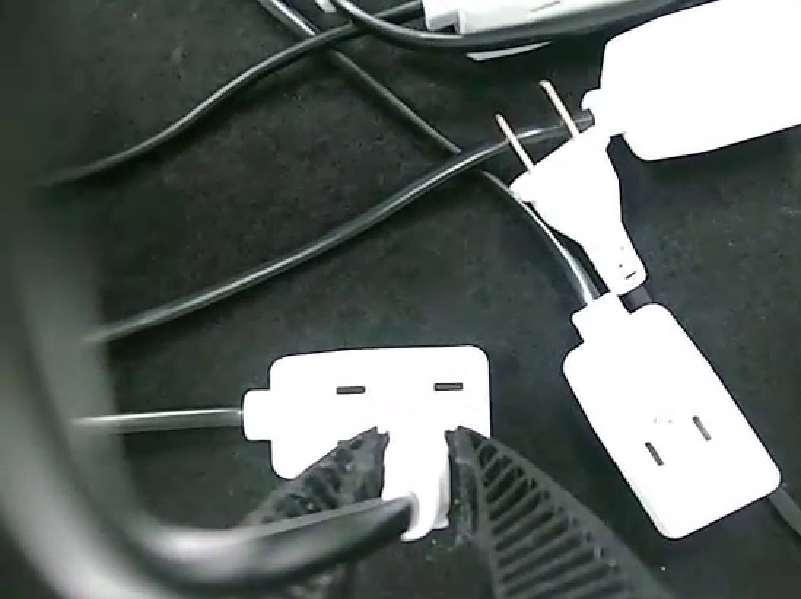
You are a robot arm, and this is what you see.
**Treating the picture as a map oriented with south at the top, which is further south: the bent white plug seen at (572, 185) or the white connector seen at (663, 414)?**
The bent white plug.

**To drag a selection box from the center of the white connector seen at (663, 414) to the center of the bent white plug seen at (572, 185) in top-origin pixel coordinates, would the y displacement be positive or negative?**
Negative.

